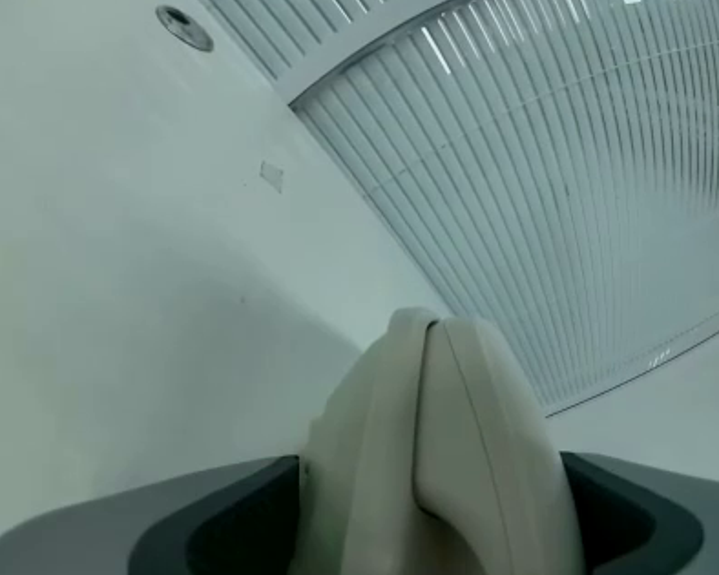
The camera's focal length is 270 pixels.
the handset located at (515, 497) distance from viewpoint: 5 centimeters
pixel (645, 305) z-depth: 45 centimeters
pixel (630, 420) distance from viewpoint: 54 centimeters
front-most of pixel (608, 387), pixel (380, 418): pixel (380, 418)
